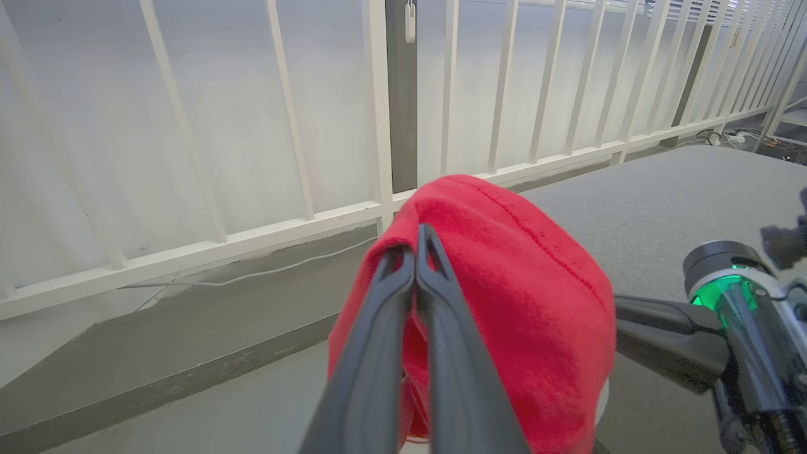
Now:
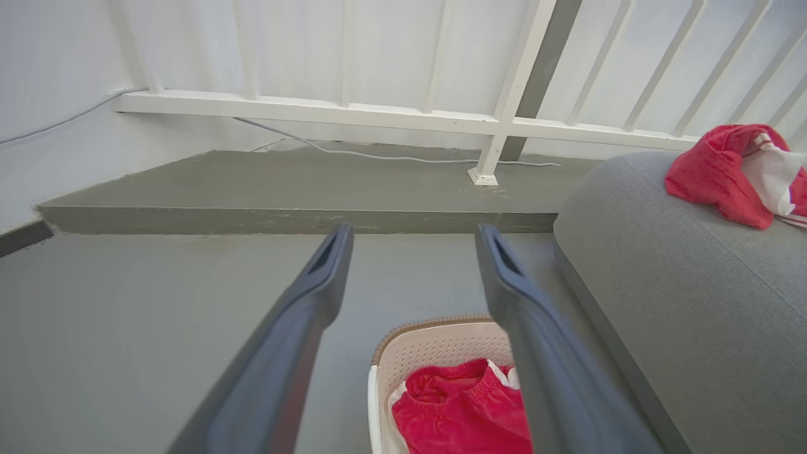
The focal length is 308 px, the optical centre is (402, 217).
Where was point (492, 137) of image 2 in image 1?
[380, 218]
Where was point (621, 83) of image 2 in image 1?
[476, 130]
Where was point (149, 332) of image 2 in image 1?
out of view
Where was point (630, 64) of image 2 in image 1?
[476, 114]
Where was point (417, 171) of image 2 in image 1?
[323, 269]
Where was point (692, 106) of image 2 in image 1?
[534, 137]
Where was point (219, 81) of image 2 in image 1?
[81, 254]
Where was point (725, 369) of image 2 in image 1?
[619, 390]
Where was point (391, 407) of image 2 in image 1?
out of view
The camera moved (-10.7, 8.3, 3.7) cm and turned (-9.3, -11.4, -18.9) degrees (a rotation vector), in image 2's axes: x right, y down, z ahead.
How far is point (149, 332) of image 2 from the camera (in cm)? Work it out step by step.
Match in image 1: out of view, so can't triangulate
Depth by eye ≈ 50.9 cm
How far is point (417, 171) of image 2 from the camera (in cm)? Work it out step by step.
Match in image 1: (323, 269)
Lens distortion: small
Corrected for the turn = (323, 269) rotated by (9.3, 11.4, 18.9) degrees = (381, 201)
Disparity in x = 381 − 417 = -36 px
Pixels from centre = 381 − 402 = -21 px
Depth = (focal length × move right − pixels from centre × move ahead) / disparity = (308 × (-10.7) − (-21) × 3.7) / (-36) = (-3295.6 − (-77.7)) / (-36) = -3217.9 / (-36) = 89.4 cm
